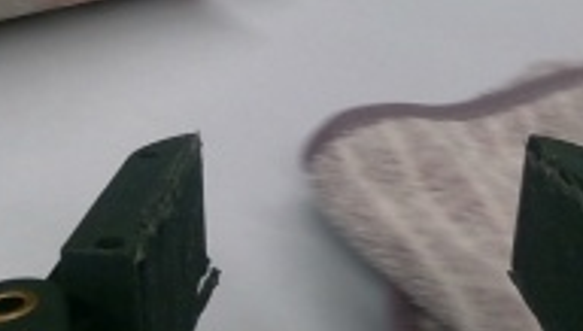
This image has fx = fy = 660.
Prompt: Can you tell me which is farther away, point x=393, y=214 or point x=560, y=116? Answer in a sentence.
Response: Point x=560, y=116 is the farther one.

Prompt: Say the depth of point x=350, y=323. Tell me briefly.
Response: Looks like 16.5 cm.

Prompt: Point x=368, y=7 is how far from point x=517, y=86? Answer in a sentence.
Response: I'd say 6.8 cm.

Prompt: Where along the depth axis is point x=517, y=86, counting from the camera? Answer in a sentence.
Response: That's 21.9 cm.

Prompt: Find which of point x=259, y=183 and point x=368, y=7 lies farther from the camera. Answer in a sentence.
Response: Point x=368, y=7 sits farther back.

